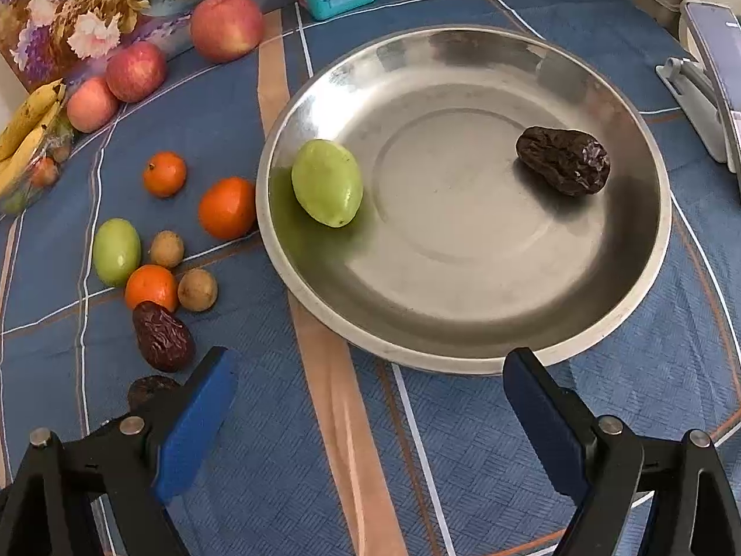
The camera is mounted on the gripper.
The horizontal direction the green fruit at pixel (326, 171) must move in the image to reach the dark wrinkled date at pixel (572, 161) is right.
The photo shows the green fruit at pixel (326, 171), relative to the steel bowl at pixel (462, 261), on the left.
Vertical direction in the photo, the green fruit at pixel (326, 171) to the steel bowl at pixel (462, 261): down.
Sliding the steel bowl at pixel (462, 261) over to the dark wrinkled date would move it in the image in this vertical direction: up.
